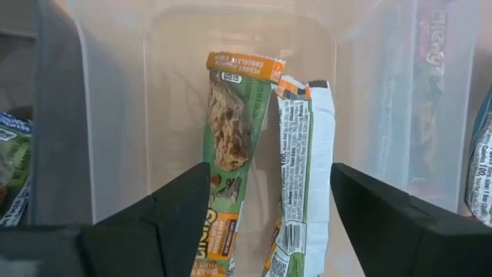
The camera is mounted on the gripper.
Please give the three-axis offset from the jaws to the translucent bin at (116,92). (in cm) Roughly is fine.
Left by 9 centimeters, then up by 3 centimeters, then forward by 5 centimeters.
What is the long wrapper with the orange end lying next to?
It is lying next to a mostly white wrapper.
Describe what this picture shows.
A close view from above shows long, narrow wrapped packages in a clear plastic container, with dark gripper fingers reaching in from the bottom of the frame.
